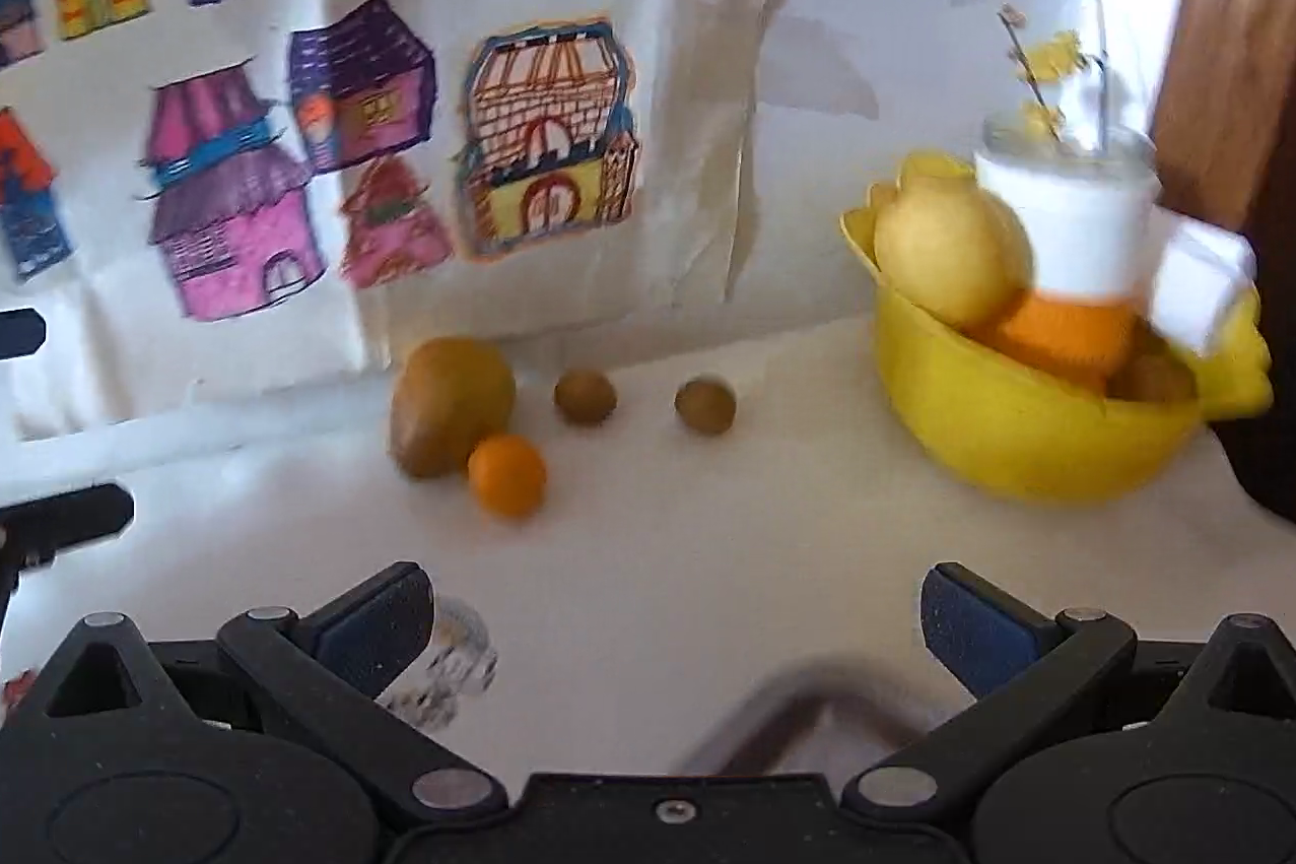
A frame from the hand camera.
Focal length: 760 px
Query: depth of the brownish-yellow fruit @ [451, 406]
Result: Approximately 31.4 centimetres.
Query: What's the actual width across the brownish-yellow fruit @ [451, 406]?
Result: roughly 5.6 centimetres
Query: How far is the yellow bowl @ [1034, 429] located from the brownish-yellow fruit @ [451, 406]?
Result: The distance is about 24.1 centimetres.
